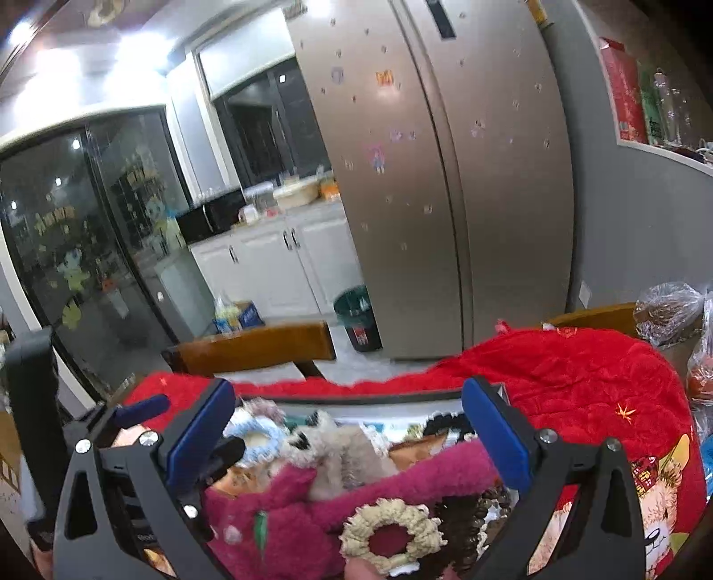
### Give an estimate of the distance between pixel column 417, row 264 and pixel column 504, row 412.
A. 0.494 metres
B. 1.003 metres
B

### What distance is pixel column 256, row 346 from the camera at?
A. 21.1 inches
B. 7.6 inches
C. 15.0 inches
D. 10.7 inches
A

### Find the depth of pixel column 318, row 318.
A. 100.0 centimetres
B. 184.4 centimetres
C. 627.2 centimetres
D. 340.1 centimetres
B

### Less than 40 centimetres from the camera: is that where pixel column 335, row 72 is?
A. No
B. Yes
A

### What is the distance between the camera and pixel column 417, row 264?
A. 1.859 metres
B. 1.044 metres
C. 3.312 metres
B

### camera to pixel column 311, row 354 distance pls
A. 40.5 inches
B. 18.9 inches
B

